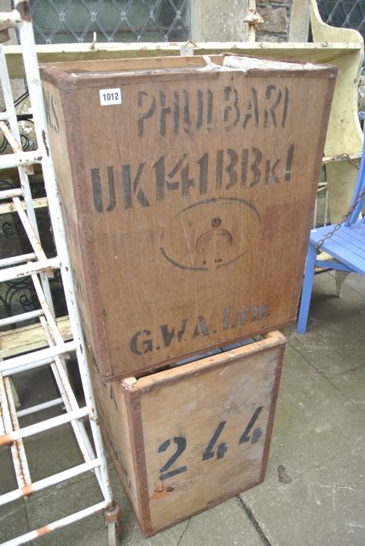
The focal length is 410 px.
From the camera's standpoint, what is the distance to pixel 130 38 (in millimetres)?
2818

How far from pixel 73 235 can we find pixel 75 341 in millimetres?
329

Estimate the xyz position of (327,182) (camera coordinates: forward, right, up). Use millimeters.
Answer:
(3174, 1119, 697)

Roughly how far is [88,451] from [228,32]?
2.89 m

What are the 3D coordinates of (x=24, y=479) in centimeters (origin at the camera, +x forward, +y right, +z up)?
(138, -53, -69)

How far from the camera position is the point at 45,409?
7.35ft

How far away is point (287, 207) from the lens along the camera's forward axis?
4.09ft

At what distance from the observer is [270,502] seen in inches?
69.0

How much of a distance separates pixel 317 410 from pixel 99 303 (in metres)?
1.57

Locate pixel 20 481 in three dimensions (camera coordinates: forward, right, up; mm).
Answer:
(1368, -542, -696)

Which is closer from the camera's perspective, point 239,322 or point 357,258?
point 239,322

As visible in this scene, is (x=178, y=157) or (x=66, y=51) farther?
(x=66, y=51)

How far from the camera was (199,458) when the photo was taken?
1559mm

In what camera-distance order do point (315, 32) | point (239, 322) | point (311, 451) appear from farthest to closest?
point (315, 32)
point (311, 451)
point (239, 322)

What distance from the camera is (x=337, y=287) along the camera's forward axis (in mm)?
3152

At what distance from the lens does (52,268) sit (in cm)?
112

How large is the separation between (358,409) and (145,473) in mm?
1305

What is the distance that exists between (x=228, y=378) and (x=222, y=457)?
399 mm

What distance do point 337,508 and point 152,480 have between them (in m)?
0.83

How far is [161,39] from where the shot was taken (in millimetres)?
2936

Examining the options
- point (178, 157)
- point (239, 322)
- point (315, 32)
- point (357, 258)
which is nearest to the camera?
point (178, 157)

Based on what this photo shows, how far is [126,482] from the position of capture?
167 centimetres

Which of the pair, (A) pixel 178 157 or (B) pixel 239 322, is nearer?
(A) pixel 178 157
